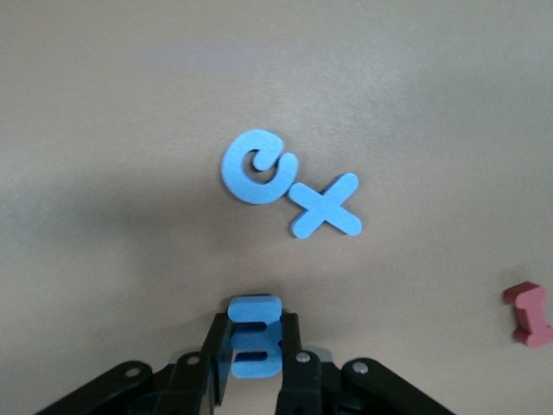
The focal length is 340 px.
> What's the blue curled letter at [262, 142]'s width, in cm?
3.1 cm.
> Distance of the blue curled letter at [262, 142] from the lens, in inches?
5.7 in.
